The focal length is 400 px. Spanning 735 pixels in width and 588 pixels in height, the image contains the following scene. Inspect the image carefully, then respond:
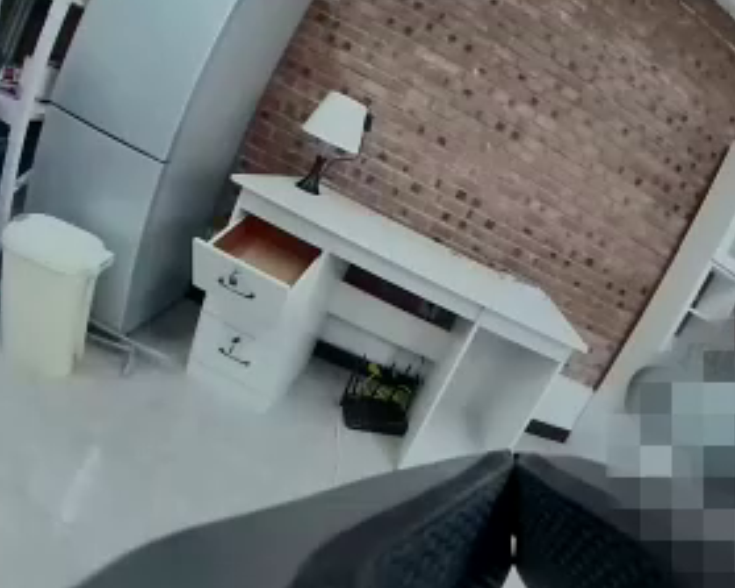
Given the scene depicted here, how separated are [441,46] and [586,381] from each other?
188.7 centimetres

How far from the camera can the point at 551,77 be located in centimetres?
150.6

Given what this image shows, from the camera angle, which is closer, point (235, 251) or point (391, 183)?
point (235, 251)

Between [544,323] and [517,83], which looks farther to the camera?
[517,83]

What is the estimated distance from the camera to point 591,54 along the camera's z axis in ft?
4.714

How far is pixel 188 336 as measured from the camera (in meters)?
1.725

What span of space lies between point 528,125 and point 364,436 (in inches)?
59.71

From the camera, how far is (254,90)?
1.556 metres

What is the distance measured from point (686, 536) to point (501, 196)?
1.814 metres

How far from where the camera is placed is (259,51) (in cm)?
139.8

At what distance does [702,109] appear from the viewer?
55.54 inches

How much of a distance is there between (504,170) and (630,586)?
5.965ft

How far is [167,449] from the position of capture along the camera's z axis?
1.197 meters

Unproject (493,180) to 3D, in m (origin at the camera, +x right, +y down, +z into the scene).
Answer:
(0.554, -0.518, 1.693)

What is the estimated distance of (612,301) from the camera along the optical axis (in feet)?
5.914

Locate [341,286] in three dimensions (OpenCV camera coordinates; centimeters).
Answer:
(-11.2, -3.3, 174.8)

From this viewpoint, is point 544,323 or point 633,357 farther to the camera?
point 633,357

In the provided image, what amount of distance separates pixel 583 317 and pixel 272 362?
1.486m

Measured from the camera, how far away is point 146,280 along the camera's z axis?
150.9 centimetres

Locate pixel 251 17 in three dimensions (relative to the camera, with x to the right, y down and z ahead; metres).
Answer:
(-0.439, -0.886, 1.193)

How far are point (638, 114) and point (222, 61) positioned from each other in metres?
1.798
